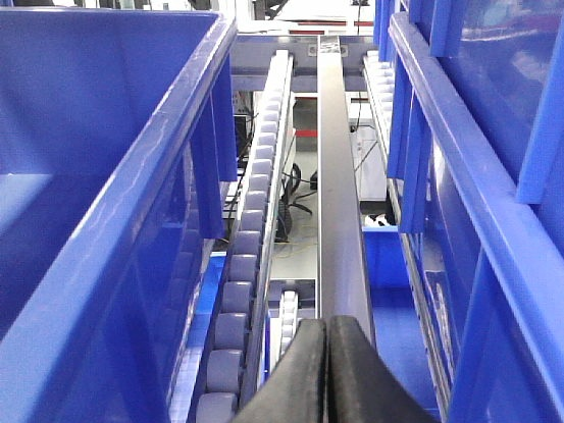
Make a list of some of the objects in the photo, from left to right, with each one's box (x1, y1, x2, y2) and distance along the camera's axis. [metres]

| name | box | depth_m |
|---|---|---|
| metal rail | [230, 35, 374, 93] | 0.985 |
| metal rail | [317, 36, 375, 346] | 0.382 |
| metal rail | [363, 56, 451, 419] | 0.362 |

